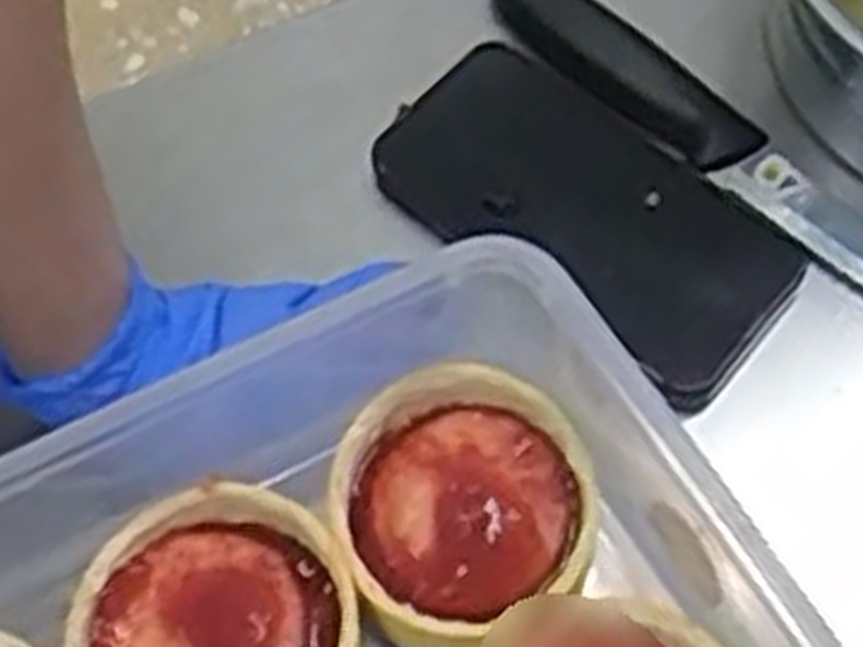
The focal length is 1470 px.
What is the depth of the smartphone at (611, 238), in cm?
52.0
